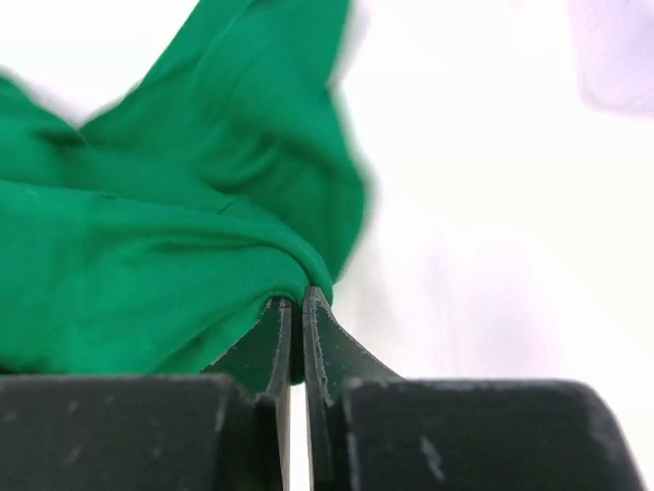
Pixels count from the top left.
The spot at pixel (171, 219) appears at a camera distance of 21 centimeters.
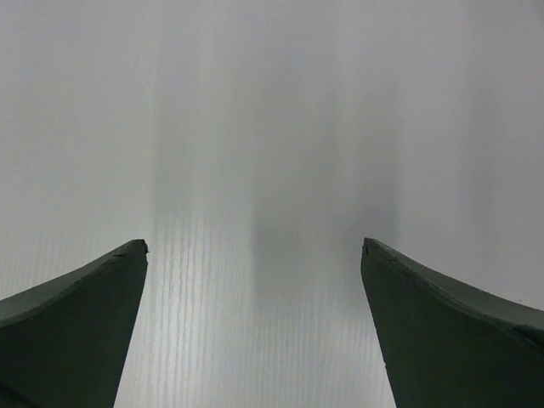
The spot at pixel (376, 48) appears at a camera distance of 23 centimeters.
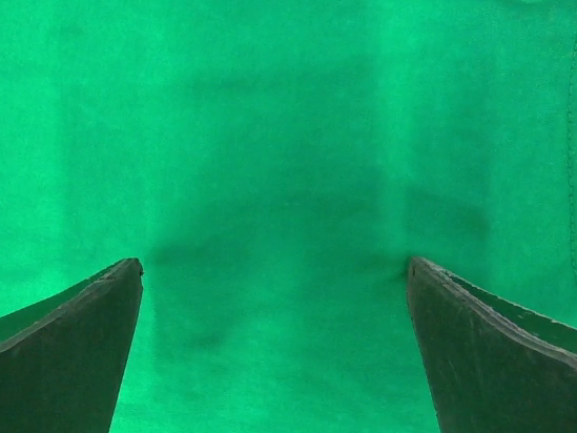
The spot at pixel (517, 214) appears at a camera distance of 17 centimeters.
